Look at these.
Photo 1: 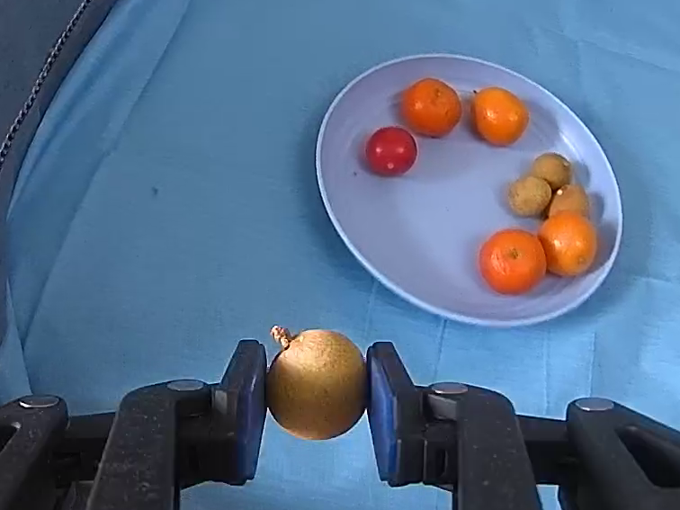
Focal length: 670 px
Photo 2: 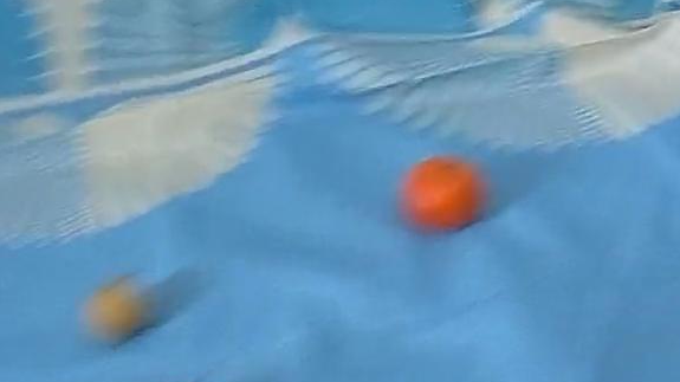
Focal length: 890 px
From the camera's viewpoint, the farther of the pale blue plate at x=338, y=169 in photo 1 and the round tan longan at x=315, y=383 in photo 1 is the pale blue plate.
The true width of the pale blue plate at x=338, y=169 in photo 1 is 19.1 cm.
